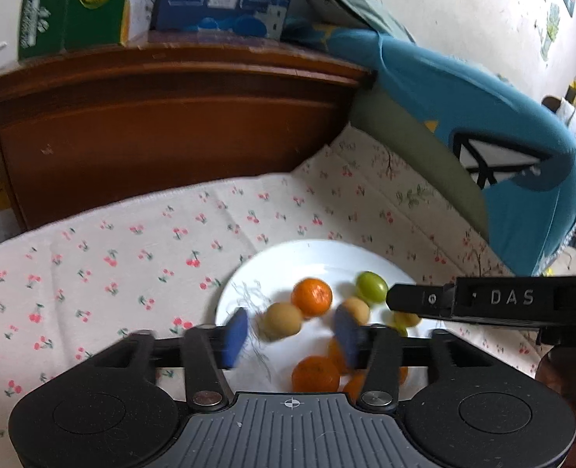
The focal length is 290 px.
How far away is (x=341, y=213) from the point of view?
359 mm

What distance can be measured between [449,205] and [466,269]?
0.238 feet

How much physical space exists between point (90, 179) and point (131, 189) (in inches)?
2.17

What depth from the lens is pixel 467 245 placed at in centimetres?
26.6

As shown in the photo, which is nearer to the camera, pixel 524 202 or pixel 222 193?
pixel 524 202

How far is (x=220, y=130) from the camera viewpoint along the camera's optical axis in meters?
0.319

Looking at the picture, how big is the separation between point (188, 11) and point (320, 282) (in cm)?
50.3

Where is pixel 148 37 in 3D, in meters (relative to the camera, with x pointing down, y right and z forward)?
(-0.240, -0.170, 0.264)

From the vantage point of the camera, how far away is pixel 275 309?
207 millimetres

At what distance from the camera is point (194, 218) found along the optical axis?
11.50 inches

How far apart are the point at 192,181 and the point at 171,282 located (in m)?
0.162

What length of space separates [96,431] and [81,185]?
32.2 centimetres

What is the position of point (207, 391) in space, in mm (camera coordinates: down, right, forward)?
(38, -20, 62)

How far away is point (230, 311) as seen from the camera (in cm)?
21.0

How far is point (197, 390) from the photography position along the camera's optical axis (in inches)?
2.44

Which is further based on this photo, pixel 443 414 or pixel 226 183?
pixel 226 183

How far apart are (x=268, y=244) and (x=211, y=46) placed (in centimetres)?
20.9

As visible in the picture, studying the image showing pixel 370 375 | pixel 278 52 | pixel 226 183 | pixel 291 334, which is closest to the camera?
pixel 370 375

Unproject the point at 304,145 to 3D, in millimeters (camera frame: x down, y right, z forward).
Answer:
(-123, 23, 393)

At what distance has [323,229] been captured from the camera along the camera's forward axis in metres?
0.333

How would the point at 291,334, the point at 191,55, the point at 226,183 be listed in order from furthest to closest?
the point at 226,183
the point at 191,55
the point at 291,334

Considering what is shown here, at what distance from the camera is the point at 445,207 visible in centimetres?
28.2

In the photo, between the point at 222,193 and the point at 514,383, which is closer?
the point at 514,383
